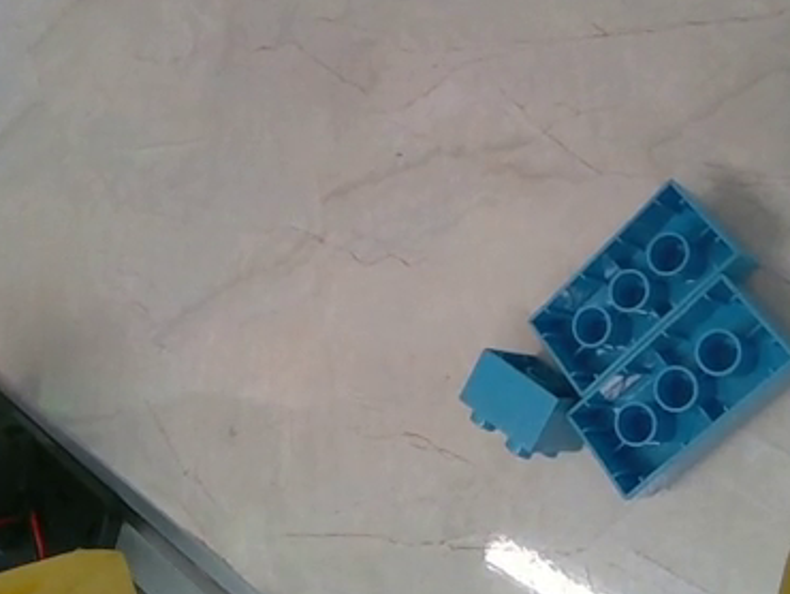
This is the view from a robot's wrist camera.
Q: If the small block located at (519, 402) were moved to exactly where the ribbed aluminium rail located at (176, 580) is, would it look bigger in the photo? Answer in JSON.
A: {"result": "no"}
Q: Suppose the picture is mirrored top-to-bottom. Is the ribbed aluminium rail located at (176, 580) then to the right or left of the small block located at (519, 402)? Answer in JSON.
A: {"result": "left"}
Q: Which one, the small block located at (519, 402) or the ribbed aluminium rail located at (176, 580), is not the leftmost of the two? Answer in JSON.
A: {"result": "the small block"}
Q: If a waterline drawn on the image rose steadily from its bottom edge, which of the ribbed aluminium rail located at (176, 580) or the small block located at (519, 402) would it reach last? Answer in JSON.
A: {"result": "the small block"}
